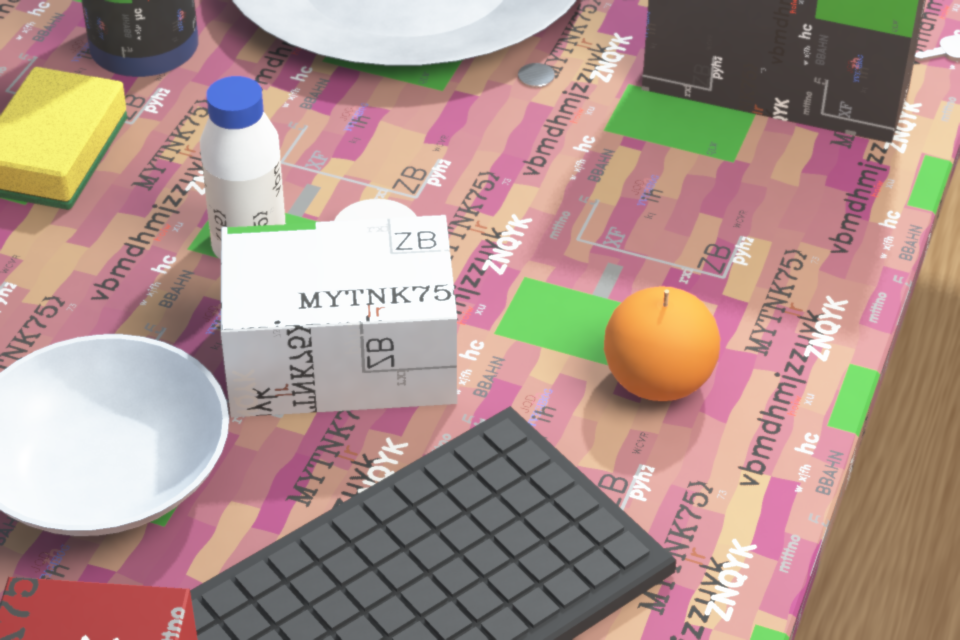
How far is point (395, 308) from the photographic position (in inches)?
41.80

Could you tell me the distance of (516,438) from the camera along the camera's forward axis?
1.063 meters

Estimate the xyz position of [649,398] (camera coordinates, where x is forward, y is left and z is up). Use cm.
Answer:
(108.9, -8.9, -4.1)

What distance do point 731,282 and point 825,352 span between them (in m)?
0.072

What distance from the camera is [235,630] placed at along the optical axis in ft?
3.204

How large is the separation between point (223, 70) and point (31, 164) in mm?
161

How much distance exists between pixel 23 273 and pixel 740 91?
0.443 meters

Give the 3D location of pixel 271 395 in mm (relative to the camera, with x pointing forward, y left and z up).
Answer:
(1086, 109, -39)

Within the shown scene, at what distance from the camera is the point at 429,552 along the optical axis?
1.010 metres

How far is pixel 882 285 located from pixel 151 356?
0.409 m

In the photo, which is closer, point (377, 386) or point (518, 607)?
point (518, 607)

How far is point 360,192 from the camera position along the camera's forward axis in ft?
4.017

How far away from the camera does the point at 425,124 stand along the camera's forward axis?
1269 mm

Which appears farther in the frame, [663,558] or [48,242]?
[48,242]

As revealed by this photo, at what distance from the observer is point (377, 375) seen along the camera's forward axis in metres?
1.082

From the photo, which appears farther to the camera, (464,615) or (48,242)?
(48,242)

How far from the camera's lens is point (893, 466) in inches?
91.16
